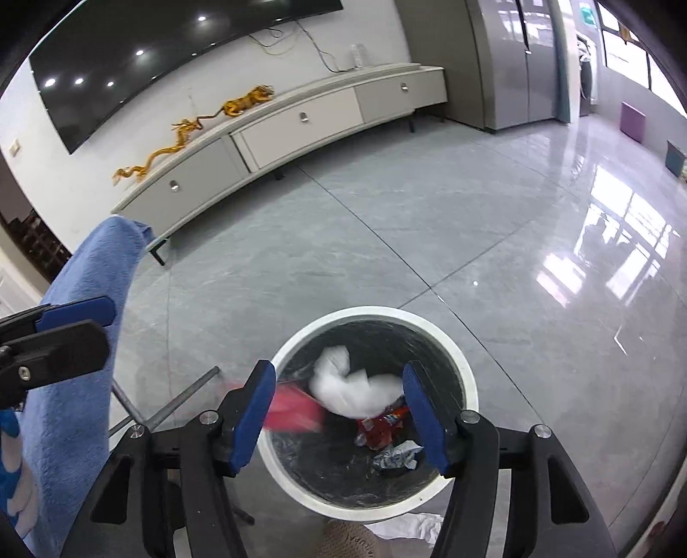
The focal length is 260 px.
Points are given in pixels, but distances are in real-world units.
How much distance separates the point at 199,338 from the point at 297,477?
653 mm

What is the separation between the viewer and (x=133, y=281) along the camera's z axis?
1.127 metres

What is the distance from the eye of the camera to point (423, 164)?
3.250ft

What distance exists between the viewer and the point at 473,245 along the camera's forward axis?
680mm

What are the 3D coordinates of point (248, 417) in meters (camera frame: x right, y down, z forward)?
(-0.031, 0.040, 0.080)

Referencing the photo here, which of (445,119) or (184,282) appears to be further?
(445,119)

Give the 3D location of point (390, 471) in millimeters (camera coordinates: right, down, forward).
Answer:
(80, 273, 350)

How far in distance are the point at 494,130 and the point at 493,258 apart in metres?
1.066

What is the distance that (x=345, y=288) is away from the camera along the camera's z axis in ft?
2.324

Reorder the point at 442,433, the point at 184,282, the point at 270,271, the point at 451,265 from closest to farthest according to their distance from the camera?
the point at 442,433
the point at 451,265
the point at 270,271
the point at 184,282

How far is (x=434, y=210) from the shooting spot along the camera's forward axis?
80.1 cm

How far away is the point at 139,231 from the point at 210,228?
0.823 m

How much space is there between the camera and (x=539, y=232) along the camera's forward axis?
63.8 cm

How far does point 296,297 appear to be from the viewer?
73.5 centimetres

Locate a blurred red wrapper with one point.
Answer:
(296, 412)

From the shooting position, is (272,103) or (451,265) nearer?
(451,265)

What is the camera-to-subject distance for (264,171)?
107.8 cm

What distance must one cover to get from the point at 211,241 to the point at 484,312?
108.4 centimetres
